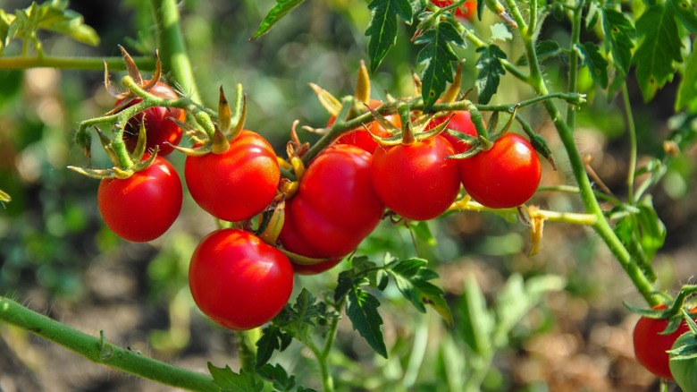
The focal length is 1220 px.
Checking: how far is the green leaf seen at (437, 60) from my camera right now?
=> 43.4 centimetres from the camera.
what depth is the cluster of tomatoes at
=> Roughly 45.9 centimetres from the viewpoint.
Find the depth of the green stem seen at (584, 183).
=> 47.7 centimetres from the camera.
